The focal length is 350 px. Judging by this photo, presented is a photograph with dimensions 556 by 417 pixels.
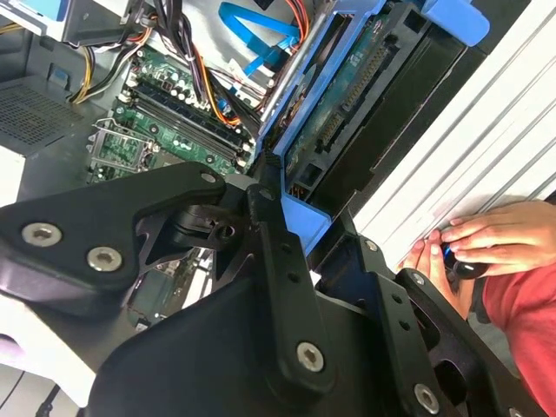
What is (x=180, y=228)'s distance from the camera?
10.8 centimetres

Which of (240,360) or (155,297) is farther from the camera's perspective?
(155,297)

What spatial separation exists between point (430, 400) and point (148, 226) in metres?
0.077

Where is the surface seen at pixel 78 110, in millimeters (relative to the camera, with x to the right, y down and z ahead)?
(-225, -108, 387)

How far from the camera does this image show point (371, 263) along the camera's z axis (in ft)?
0.374

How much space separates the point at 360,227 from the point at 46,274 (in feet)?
1.527

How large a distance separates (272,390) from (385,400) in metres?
0.025

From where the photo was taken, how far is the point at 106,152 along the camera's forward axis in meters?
0.431

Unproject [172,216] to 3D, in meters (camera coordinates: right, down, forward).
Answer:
(-0.032, 0.003, 0.105)

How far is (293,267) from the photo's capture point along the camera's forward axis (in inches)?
3.41

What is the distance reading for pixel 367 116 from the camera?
11.6cm

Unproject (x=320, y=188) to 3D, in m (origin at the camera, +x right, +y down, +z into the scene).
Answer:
(0.017, -0.007, 0.133)

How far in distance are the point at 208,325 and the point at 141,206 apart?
1.37 inches

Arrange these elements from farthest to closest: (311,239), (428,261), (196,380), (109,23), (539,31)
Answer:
(428,261) → (539,31) → (109,23) → (311,239) → (196,380)

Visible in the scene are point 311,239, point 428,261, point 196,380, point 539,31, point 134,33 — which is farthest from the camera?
point 428,261

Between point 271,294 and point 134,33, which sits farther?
point 134,33

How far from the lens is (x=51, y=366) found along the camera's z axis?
64 mm

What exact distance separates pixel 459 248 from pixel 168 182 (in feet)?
1.490

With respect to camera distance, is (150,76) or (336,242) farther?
(150,76)

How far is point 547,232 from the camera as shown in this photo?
0.420 m

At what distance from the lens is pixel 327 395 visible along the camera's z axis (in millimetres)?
63

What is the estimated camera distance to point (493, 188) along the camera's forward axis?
18.16 inches

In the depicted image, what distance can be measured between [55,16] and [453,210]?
48.8cm
